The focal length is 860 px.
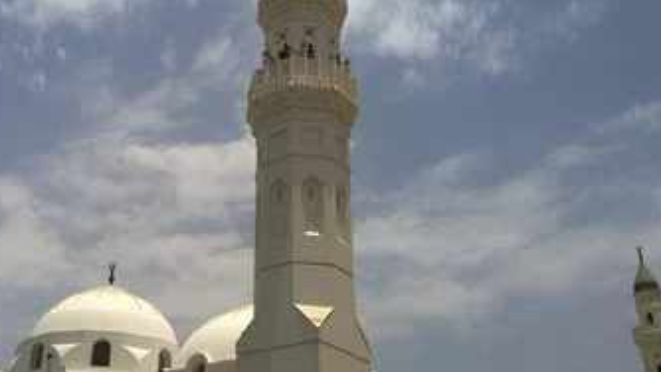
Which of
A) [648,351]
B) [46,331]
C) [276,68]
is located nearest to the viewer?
[276,68]

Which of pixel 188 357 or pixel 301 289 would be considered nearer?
pixel 301 289

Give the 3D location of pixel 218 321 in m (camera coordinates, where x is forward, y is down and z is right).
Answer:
(28.17, 4.45, -3.68)

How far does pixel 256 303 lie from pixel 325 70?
744 cm

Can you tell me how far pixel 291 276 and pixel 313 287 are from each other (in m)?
0.64

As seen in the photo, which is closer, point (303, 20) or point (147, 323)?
point (303, 20)

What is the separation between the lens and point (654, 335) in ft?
137

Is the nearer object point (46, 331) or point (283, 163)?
point (283, 163)

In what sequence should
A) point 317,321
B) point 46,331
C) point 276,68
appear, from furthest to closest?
point 46,331 → point 276,68 → point 317,321

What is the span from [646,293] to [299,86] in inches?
1015

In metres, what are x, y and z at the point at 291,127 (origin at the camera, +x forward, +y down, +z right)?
(24.55, -1.67, -1.11)

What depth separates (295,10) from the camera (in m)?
26.7

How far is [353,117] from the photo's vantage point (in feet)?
85.7

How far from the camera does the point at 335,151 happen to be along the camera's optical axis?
24.8 m

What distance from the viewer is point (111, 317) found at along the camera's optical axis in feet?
102

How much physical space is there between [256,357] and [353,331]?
2.61 meters

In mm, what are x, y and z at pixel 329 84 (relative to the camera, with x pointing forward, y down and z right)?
(25217, -2990, -42)

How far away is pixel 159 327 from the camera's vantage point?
32.1 metres

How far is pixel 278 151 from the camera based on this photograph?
24550mm

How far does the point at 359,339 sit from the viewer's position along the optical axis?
73.5ft

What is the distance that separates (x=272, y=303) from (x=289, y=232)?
6.68ft

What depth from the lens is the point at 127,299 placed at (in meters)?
32.6

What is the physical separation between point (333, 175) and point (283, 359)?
575 centimetres
